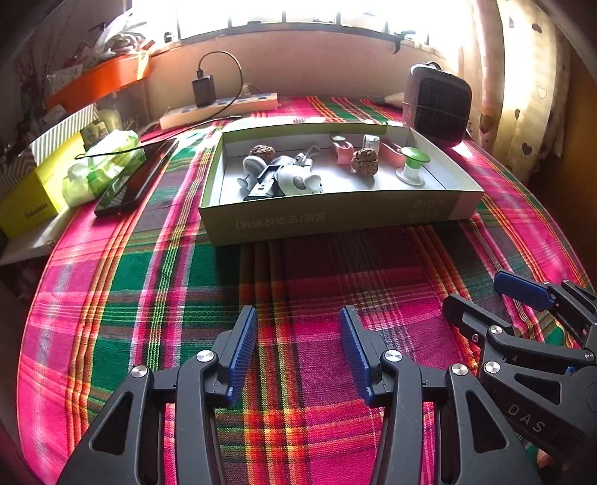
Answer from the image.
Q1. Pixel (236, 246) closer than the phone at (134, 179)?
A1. Yes.

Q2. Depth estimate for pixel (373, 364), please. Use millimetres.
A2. Looks like 72 millimetres.

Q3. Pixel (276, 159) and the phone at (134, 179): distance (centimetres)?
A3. It's about 21 centimetres.

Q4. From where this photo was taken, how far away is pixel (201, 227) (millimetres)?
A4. 175 millimetres, roughly.

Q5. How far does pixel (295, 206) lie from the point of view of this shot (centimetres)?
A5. Somewhere near 14 centimetres.

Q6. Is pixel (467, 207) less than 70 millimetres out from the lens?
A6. No.

